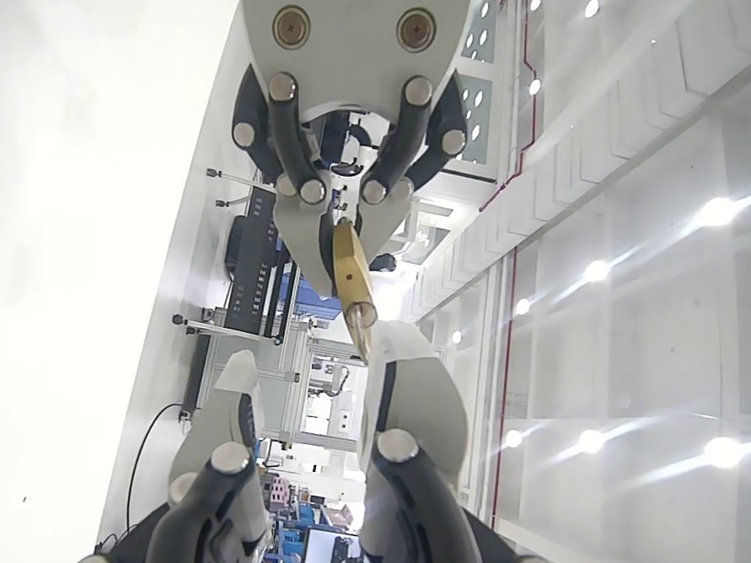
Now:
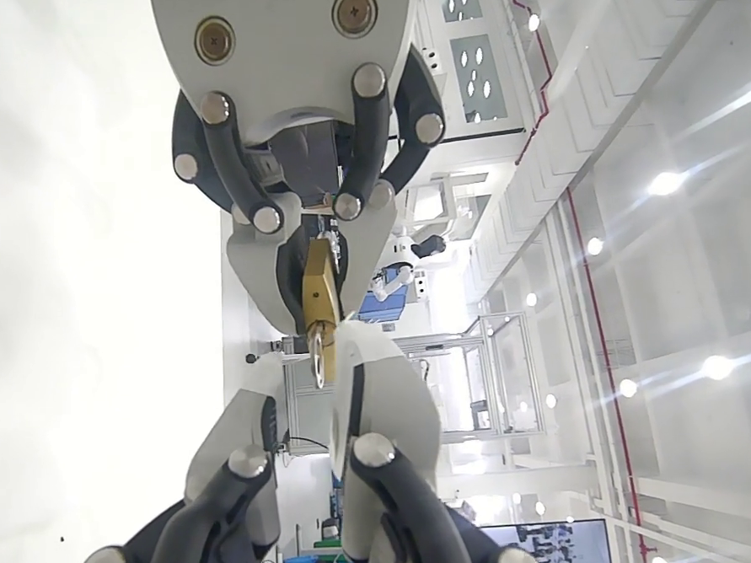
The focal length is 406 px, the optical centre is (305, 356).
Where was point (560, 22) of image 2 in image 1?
[556, 95]
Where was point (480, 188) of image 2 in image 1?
[443, 221]
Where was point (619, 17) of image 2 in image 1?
[607, 109]
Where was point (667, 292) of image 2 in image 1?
[568, 365]
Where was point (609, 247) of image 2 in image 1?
[534, 311]
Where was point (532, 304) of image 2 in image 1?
[455, 342]
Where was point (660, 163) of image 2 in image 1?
[598, 251]
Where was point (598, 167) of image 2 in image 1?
[547, 238]
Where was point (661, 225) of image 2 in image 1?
[581, 306]
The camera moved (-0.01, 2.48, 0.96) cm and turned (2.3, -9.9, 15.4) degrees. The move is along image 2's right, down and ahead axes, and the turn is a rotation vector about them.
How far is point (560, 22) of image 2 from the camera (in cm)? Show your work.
In image 1: (556, 95)
Lens distortion: too large to triangulate
Depth ≈ 405.2 cm
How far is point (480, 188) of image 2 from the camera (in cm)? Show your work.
In image 1: (443, 221)
Lens distortion: small
Corrected for the turn = (443, 221) rotated by (-2.3, 9.9, -15.4) degrees = (481, 187)
Disparity in x = 481 - 480 = 1 px, too small to triangulate
Depth ≈ 596.0 cm
